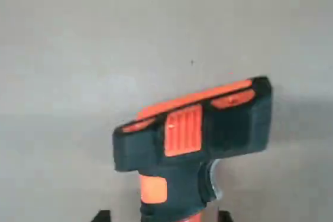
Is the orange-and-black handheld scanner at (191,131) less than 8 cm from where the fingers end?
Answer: yep
